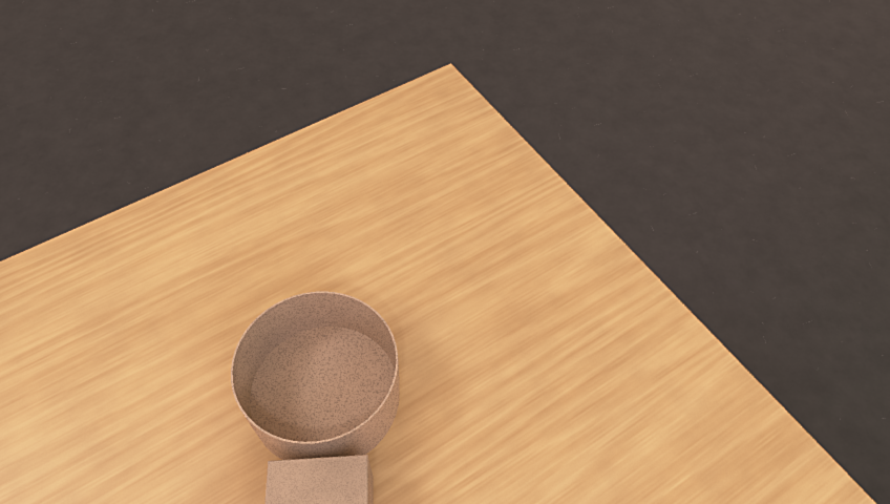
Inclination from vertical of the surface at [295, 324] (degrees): 1
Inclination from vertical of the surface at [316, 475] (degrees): 90
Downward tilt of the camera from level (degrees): 56
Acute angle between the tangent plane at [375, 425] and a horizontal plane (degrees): 89
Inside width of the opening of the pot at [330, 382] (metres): 0.121
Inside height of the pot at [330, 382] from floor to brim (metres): 0.055
